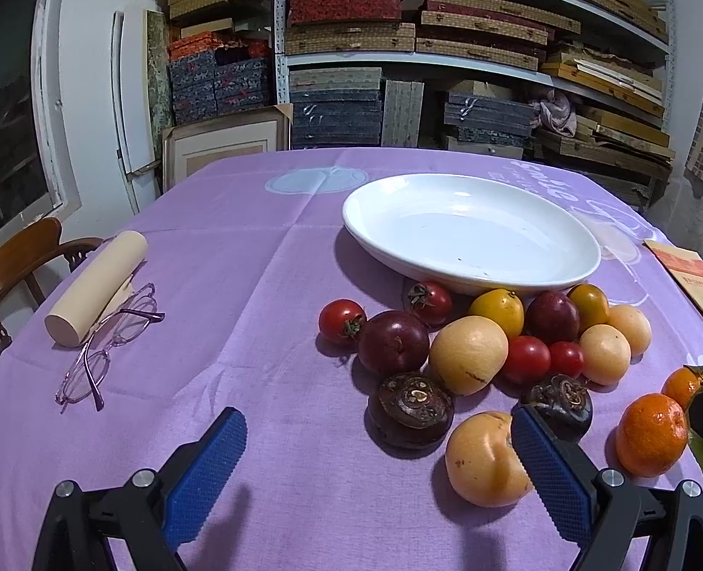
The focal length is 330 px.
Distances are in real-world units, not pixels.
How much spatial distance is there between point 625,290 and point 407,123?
1.266m

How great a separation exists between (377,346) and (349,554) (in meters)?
0.105

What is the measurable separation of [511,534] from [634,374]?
16.0 cm

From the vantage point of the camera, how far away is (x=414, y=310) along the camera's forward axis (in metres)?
0.209

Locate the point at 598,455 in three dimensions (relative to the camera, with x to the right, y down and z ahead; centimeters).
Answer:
(13.8, 9.3, 12.6)

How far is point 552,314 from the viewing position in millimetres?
182

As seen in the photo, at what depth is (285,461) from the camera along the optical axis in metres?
0.145

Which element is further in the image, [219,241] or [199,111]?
[199,111]

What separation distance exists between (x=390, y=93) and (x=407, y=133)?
0.196m

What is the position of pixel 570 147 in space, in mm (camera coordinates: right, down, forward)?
(909, -620, 1073)

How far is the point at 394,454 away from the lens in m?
0.146

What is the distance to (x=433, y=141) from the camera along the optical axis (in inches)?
54.70

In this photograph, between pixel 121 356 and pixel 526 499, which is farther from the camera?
pixel 121 356

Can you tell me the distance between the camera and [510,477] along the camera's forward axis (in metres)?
0.101

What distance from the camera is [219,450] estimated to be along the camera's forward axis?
0.086m

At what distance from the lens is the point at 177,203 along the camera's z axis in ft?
1.593

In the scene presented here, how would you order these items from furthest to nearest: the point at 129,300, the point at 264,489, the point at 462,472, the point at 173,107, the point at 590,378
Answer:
the point at 173,107
the point at 129,300
the point at 590,378
the point at 264,489
the point at 462,472

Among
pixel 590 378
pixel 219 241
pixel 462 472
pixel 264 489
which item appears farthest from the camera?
pixel 219 241

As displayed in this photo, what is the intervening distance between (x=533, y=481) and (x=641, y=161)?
174.1 cm

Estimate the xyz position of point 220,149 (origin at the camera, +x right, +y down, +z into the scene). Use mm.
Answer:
(-588, -610, 1284)

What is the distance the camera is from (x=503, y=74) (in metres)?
1.060

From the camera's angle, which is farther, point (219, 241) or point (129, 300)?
point (219, 241)

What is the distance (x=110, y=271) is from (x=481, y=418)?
1.105 ft
